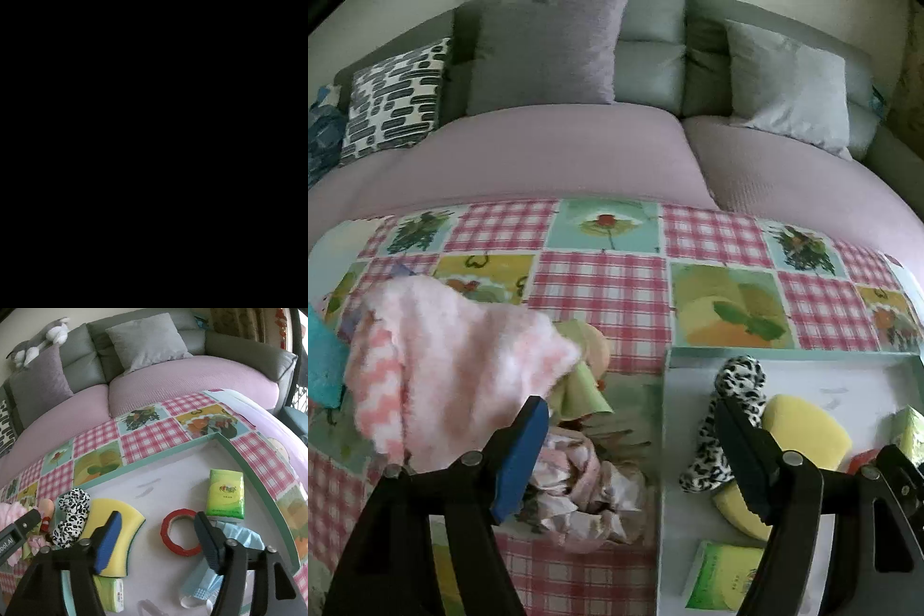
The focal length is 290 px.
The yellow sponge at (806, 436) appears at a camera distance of 13.2 cm.
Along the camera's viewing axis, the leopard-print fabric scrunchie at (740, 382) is 15.2 cm out.
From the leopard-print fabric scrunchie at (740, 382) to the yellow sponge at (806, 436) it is 5.5 cm.
